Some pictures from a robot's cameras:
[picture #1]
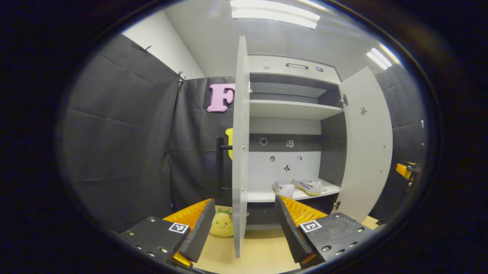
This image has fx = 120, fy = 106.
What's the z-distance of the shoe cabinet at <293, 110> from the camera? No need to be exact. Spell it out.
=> fifty-nine centimetres
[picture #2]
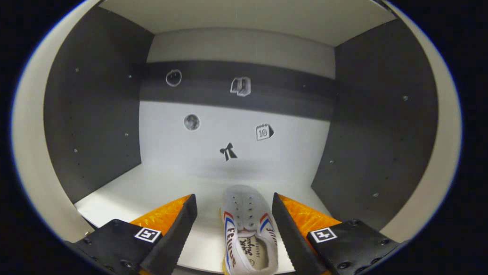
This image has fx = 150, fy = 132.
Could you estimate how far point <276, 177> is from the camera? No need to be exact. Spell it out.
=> thirty-six centimetres
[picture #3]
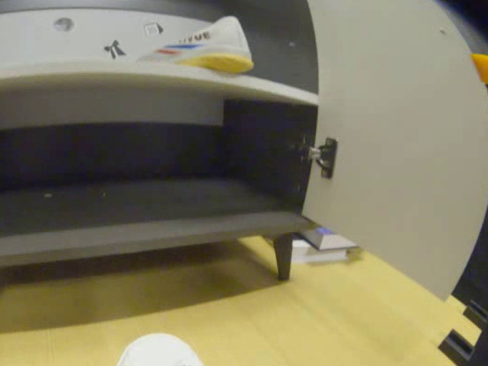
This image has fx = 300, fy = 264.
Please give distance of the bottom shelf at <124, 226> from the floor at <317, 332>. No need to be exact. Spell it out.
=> twenty-seven centimetres
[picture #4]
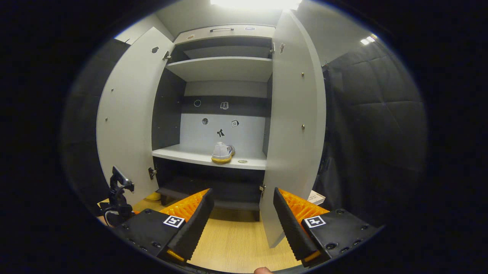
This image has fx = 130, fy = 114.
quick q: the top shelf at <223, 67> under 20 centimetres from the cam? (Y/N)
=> N
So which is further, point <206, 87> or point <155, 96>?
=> point <206, 87>
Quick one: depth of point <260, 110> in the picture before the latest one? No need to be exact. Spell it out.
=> fifty centimetres
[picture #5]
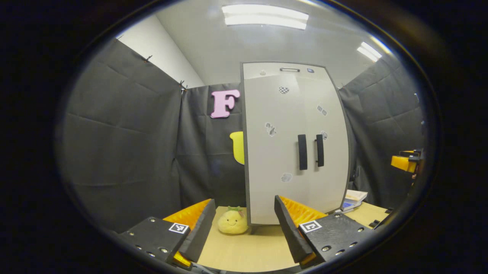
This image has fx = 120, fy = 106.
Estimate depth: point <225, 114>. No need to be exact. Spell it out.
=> fifty centimetres
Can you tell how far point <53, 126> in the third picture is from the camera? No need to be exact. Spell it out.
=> forty centimetres
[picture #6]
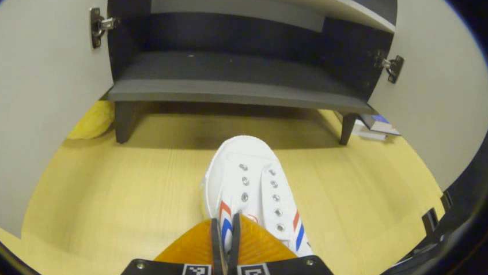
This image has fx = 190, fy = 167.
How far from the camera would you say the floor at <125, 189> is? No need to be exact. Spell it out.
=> nineteen centimetres
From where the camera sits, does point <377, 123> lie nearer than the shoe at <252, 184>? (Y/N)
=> N
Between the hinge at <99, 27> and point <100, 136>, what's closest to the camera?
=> the hinge at <99, 27>
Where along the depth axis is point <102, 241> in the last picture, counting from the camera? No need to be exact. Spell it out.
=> thirteen centimetres
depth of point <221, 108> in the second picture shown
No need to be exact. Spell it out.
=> thirty-two centimetres
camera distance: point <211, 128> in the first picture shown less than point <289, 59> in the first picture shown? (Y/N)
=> N
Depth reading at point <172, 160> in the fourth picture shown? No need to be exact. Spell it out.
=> fifty-six centimetres
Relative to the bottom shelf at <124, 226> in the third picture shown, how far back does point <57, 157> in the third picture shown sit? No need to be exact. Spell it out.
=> fourteen centimetres
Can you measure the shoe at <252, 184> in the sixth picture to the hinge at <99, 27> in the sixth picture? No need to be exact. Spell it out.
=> twenty-five centimetres
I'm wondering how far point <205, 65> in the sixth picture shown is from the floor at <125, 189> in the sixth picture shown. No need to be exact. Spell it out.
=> twenty-five centimetres
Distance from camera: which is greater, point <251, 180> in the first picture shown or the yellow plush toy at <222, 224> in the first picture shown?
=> point <251, 180> in the first picture shown
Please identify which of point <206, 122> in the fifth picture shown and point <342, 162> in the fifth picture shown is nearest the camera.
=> point <342, 162> in the fifth picture shown
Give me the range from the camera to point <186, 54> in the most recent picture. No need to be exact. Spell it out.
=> thirty-four centimetres
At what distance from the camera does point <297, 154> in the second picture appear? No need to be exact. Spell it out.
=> thirty-five centimetres
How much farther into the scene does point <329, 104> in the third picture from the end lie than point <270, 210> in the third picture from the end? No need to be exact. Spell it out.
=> fifty-eight centimetres
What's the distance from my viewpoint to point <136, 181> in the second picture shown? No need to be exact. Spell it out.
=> twenty-six centimetres
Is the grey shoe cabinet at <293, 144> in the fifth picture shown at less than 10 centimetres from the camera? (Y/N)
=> N
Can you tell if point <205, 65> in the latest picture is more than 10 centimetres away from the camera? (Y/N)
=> Y
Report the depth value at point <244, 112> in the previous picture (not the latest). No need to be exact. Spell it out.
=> twenty-five centimetres
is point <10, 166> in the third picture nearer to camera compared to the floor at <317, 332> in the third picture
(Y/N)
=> N
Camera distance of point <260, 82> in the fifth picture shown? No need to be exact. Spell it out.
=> twenty-six centimetres
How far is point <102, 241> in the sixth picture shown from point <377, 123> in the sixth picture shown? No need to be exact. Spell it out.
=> fifty-three centimetres
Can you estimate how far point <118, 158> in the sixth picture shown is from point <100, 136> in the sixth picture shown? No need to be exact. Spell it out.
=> seven centimetres
